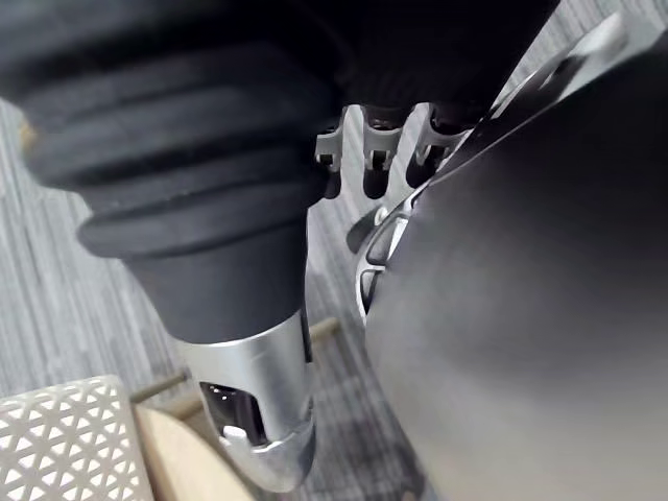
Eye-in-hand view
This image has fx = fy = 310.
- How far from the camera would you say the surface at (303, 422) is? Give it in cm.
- about 8.1 cm
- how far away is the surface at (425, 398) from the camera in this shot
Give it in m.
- about 0.094 m
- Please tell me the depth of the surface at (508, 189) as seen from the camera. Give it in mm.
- about 90 mm
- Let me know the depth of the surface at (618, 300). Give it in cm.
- about 6.2 cm
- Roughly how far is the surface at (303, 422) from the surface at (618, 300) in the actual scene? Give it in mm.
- about 74 mm
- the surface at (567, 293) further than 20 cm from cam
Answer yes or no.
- no
